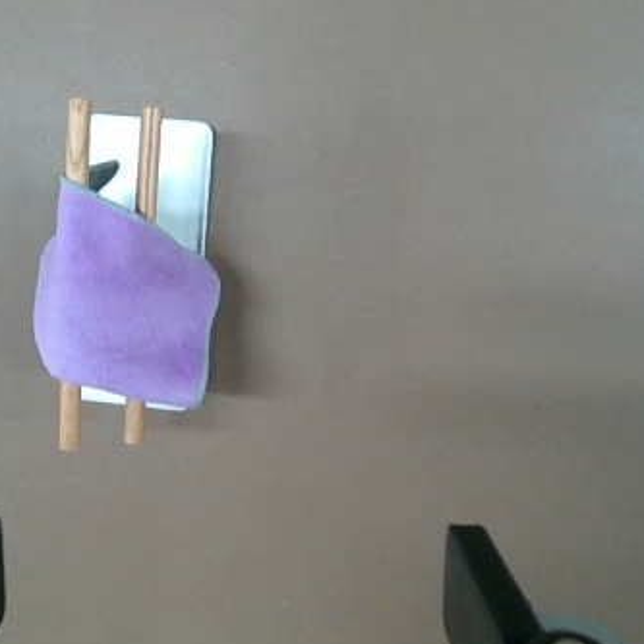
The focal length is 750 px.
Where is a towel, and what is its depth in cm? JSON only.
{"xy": [126, 300], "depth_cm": 51.1}
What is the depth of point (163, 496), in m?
0.649
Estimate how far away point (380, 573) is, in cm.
63.7
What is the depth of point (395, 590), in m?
0.638
